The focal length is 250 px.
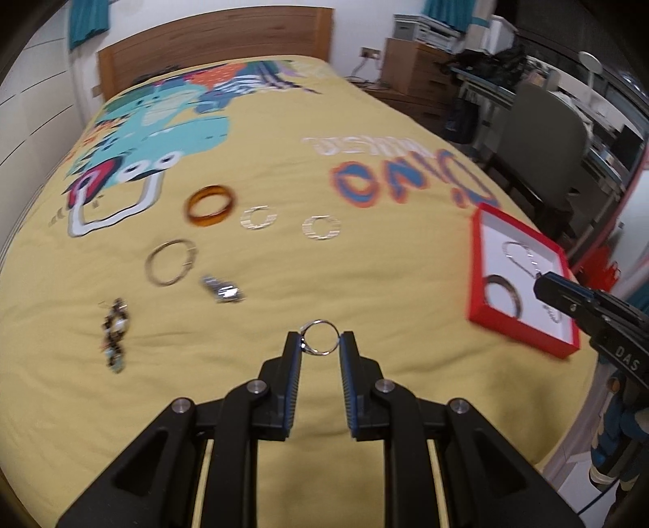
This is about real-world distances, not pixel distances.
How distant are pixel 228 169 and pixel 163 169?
14.5 centimetres

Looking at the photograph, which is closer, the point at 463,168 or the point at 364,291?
the point at 364,291

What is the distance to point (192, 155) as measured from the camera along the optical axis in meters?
0.408

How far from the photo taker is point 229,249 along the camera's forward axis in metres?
0.284

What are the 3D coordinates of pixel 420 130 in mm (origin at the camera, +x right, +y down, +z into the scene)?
(295, -424, 608)

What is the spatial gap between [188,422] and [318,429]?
6.23 inches

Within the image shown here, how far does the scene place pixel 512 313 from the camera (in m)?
0.261

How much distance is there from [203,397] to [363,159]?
44.2cm

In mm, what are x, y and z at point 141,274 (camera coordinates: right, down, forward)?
(-225, 1, 253)

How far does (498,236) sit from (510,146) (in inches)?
32.43

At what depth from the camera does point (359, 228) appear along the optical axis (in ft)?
1.041

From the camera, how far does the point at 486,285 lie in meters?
0.284

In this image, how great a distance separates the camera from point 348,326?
23.8 centimetres

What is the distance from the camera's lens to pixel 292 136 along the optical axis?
0.476 metres

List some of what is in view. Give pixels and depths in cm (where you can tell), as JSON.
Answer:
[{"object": "thin metal bangle", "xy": [170, 262]}, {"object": "yellow printed bedspread", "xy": [284, 133], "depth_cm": 48.3}, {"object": "brown beaded bracelet", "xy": [116, 329]}, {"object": "amber bangle", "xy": [211, 205]}]

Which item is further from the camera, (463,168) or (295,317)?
(463,168)

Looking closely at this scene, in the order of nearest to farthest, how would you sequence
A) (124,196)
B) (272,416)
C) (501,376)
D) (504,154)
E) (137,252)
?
(272,416) → (501,376) → (137,252) → (124,196) → (504,154)

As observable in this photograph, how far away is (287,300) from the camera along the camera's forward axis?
0.251 meters
